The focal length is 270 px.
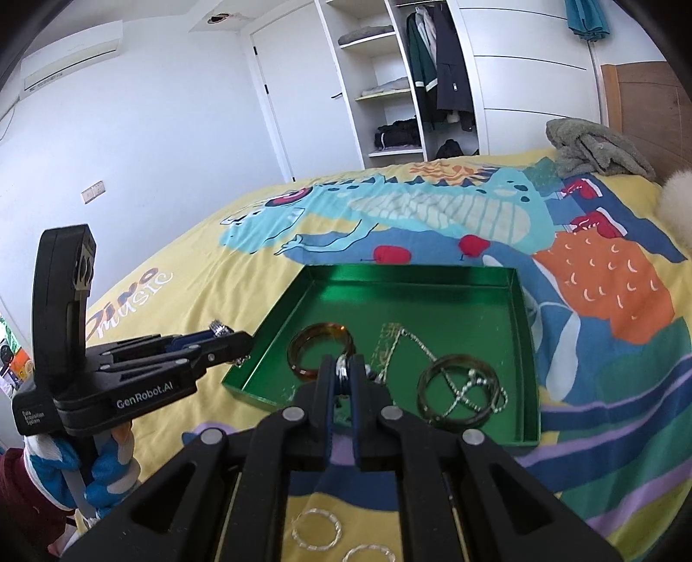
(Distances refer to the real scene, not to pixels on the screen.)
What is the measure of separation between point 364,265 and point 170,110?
210.3 centimetres

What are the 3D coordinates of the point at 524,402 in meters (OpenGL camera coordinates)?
(0.163, -0.099, -0.181)

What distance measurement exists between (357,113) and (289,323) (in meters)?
1.490

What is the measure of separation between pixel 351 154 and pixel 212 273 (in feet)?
6.220

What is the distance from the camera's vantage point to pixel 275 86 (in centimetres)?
185.8

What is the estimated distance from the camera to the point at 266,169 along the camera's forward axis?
2309mm

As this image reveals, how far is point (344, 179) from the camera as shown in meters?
0.968

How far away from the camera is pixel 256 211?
88.8 cm

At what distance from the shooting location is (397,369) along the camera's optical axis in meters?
0.257

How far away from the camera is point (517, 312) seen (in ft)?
0.844

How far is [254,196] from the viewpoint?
1.194 metres

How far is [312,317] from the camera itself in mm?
352

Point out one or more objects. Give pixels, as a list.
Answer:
- small silver ring (343, 368)

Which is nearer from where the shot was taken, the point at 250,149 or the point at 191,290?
the point at 191,290

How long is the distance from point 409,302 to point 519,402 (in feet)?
0.601

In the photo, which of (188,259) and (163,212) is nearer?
(188,259)

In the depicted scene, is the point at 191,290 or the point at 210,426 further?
the point at 191,290

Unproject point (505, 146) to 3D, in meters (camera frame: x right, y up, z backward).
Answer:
(0.836, 0.745, -1.024)
